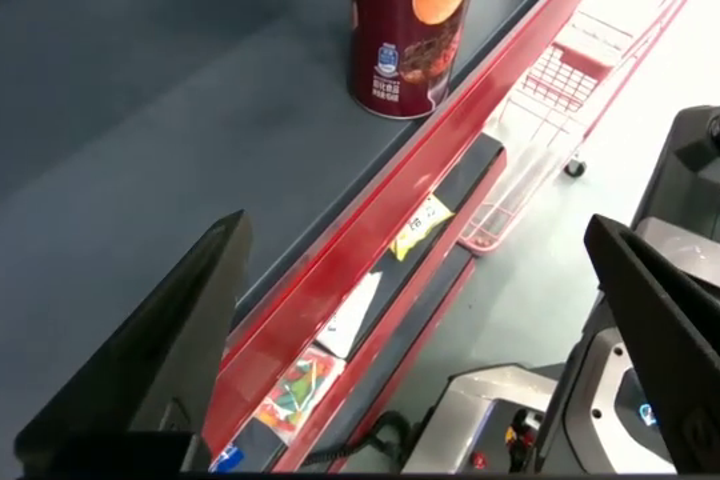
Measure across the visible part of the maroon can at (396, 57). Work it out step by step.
Real size ≈ 6.0 cm
Edge pixels: (352, 56), (452, 60)
Apparent size = √((452 − 352)² + (60 − 56)²) = 100 px
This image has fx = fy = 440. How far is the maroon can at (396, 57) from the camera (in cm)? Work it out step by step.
Distance = focal length × real size / apparent size = 440 × 6.0 / 100 = 26.4 cm
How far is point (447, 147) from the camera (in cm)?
29.6
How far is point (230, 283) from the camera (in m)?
0.11
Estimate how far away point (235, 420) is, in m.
0.21
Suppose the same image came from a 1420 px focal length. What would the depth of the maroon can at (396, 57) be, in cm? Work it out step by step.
Distance = focal length × real size / apparent size = 1420 × 6.0 / 100 = 85.2 cm
